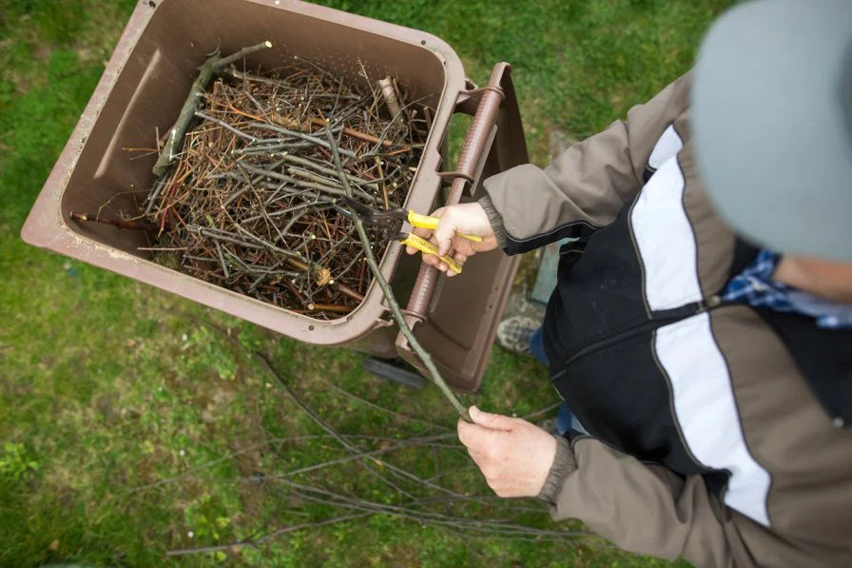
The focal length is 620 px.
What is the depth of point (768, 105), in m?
0.48
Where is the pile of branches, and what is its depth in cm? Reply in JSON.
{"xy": [285, 185], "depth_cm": 98.8}
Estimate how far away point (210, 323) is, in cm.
139.5
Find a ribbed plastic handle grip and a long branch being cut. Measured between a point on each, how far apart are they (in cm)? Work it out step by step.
Ribbed plastic handle grip: at (457, 186), depth ~ 84.7 cm
Long branch being cut: at (388, 288), depth ~ 78.5 cm
Offset in the image plane ~ 16.7 cm
Depth offset = 84.7 - 78.5 = 6.2 cm
Straight-line distance = sqrt(offset in the image plane**2 + depth offset**2) = sqrt(16.7**2 + 6.2**2) = 17.8 cm
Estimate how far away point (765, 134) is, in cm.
48.2
